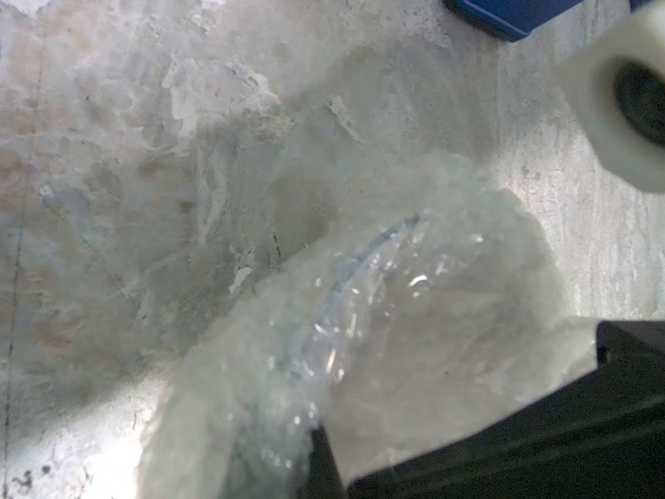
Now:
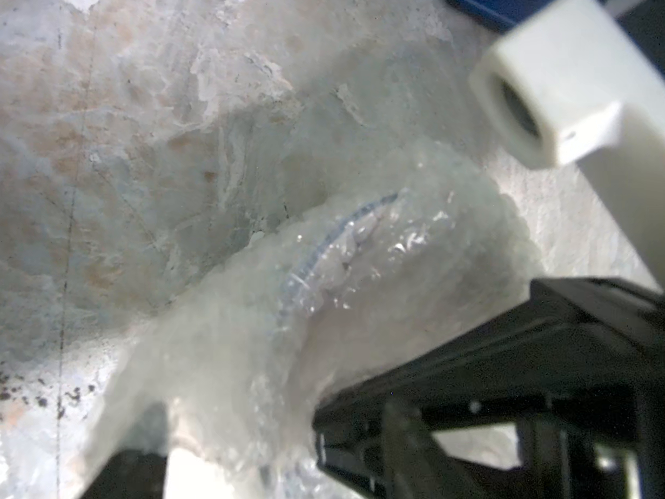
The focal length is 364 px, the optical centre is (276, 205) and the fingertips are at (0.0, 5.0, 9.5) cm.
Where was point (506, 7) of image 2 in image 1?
[509, 11]
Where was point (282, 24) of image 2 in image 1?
[268, 29]
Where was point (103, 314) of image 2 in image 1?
[59, 379]
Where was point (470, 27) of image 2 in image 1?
[470, 33]
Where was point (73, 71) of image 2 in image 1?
[17, 87]
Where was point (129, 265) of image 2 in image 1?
[91, 318]
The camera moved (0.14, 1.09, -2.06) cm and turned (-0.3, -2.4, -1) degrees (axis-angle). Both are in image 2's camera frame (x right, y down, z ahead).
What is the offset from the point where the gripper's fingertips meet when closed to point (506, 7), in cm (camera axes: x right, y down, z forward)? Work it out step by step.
Same point in image 1: (509, 11)
Lens distortion: small
With the camera's turn undone = (509, 11) rotated by (0.3, 2.4, 1) degrees = (535, 7)
Parallax in x = 535 - 506 = 29 px
Pixels from centre = 535 - 276 = 259 px
Depth = (focal length * move right - pixels from centre * move ahead) / parallax = (364 * 0.14 - 259 * (-2.06)) / 29 = (50.96 - (-533.54)) / 29 = 584.5 / 29 = 20.2 cm
Right of the camera ~ 12.8 cm
Down from the camera ~ -10.3 cm
Offset = (right, down, depth) - fingertips = (12.8, -10.3, 20.2) - (0.0, 5.0, 9.5) = (12.8, -15.3, 10.7) cm
Between the fingers? no
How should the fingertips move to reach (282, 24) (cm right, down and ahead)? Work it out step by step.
Same point in image 1: (268, 29)
Lens distortion: small
With the camera's turn undone = (268, 29) rotated by (0.3, 2.4, 1) degrees = (286, 27)
Parallax in x = 286 - 282 = 4 px, too small to triangulate
Depth by eye ~ 16.9 cm
Right of the camera ~ 0.3 cm
Down from the camera ~ -7.9 cm
Offset = (right, down, depth) - fingertips = (0.3, -7.9, 16.9) - (0.0, 5.0, 9.5) = (0.3, -12.9, 7.4) cm
Between the fingers? no
